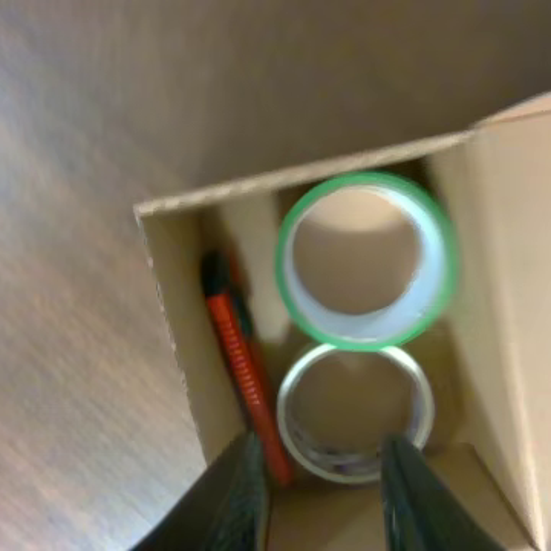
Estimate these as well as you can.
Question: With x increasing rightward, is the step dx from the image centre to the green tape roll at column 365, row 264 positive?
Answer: yes

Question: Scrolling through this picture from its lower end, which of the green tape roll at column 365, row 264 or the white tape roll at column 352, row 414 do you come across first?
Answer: the white tape roll

